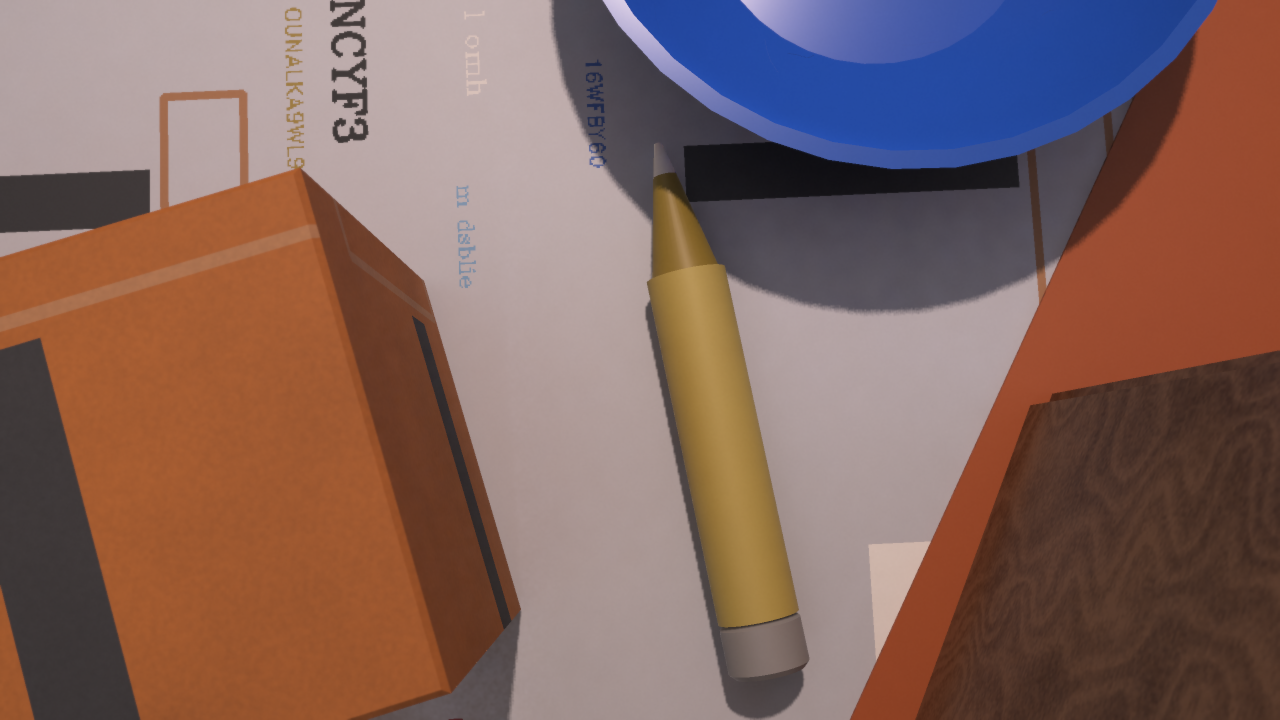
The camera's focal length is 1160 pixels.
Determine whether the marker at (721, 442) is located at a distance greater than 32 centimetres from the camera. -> nope
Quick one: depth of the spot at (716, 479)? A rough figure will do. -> 20 centimetres
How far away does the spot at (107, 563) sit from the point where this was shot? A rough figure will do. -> 13 centimetres
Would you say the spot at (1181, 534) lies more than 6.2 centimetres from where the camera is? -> yep
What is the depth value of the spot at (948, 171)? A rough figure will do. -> 22 centimetres
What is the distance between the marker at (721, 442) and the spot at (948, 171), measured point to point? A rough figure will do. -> 7 centimetres
